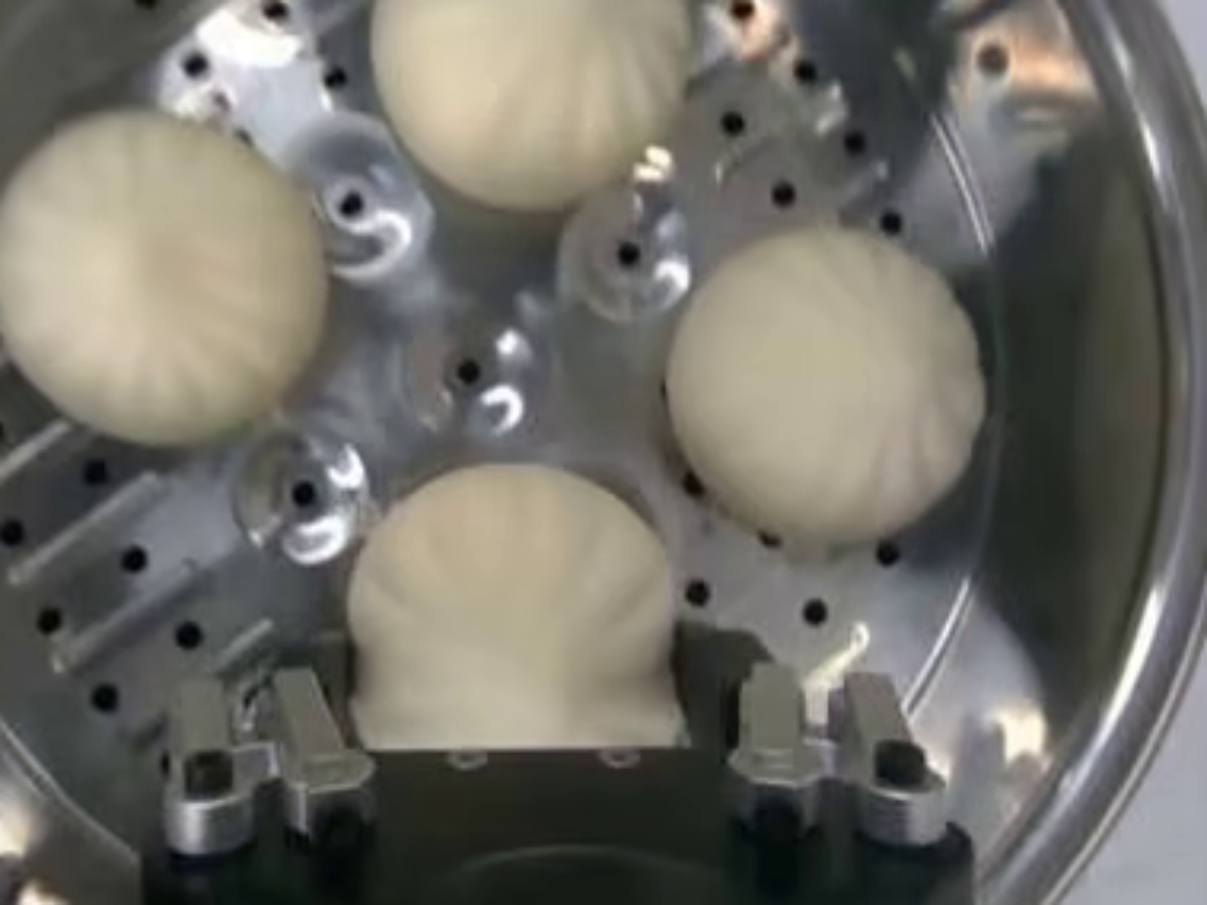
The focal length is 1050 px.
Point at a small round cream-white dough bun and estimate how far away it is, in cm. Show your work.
Location: (154, 262)
Edges: (0, 202), (307, 356)
Apparent size = sqrt((307 - 0)**2 + (356 - 202)**2) = 343 px
Real size ~ 7.4 cm
Distance = focal length * real size / apparent size = 1050 * 7.4 / 343 = 22.7 cm
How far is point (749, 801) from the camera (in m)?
0.150
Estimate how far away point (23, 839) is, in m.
0.231
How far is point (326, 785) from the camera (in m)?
0.149
